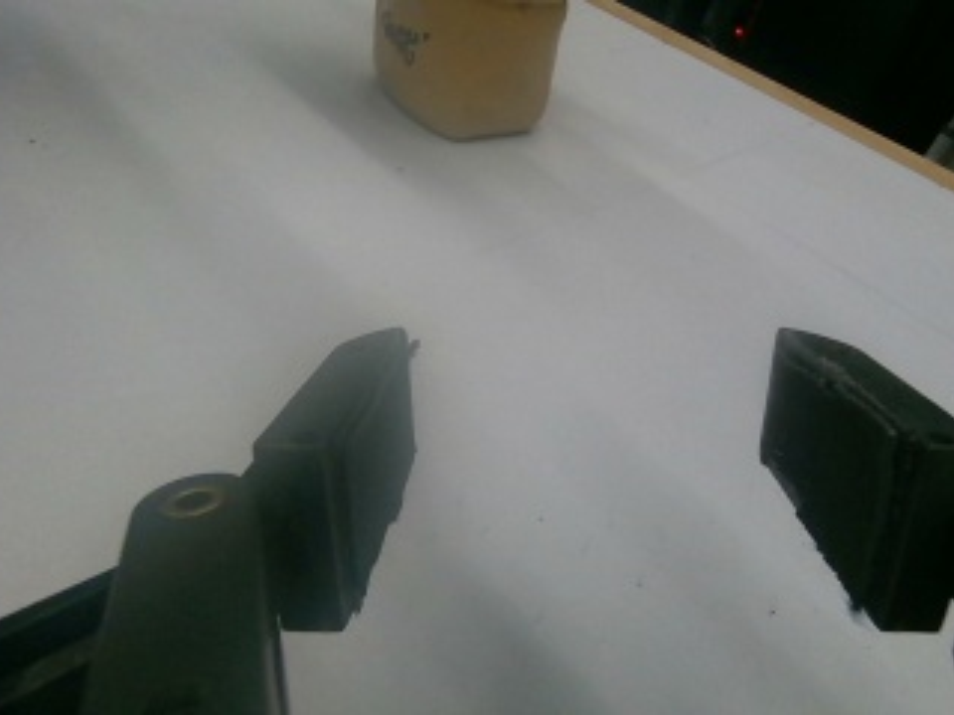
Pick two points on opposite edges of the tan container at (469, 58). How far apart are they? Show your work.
Physical size: about 7.6 cm
Edge pixels: (377, 70), (553, 70)
Size in the image = 553 - 377 = 176 px
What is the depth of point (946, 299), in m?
0.270
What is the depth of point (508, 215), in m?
0.244
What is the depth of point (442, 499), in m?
0.151
